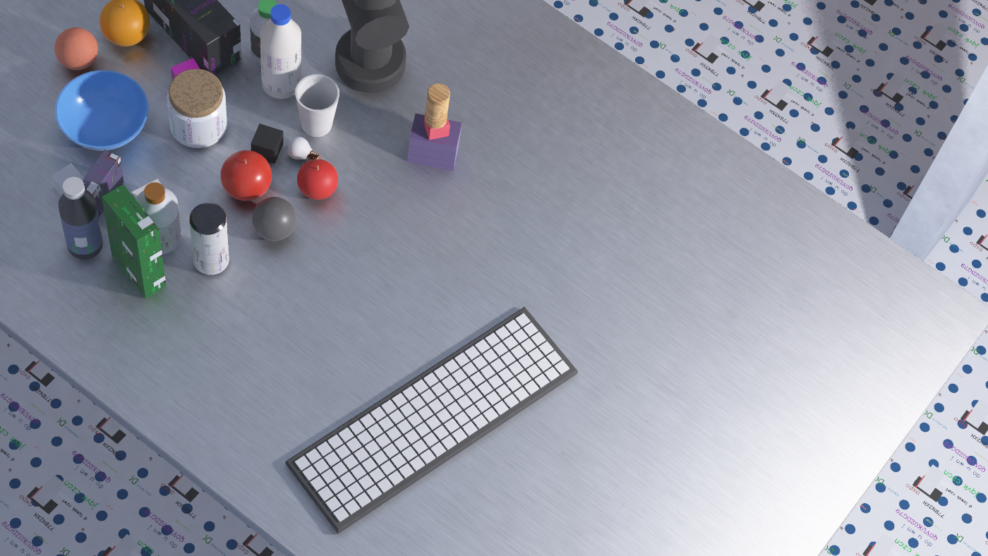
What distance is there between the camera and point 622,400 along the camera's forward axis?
2.855 meters

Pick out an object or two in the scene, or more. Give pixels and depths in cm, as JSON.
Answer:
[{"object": "cup", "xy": [317, 104], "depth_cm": 301.9}]

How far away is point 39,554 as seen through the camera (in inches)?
143.02

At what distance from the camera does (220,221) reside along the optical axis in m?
2.781

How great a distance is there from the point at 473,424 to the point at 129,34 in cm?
83.1

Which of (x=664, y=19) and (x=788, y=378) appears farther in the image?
(x=664, y=19)

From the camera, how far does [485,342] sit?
2860 mm

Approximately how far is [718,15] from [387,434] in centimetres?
189.9

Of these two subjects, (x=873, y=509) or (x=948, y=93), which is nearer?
(x=873, y=509)

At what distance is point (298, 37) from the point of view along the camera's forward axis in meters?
2.937

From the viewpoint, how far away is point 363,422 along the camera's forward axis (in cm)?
278.2

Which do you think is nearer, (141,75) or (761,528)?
(761,528)

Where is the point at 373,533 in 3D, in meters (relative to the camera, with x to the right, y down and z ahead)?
(-0.170, 0.362, 2.723)

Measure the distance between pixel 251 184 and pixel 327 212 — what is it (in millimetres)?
130

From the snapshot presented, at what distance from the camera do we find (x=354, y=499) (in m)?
2.730

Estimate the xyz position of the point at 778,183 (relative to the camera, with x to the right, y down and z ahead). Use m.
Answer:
(0.451, -0.151, 3.056)

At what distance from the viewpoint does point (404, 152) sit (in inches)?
118.88

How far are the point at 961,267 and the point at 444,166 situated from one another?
154.8 cm
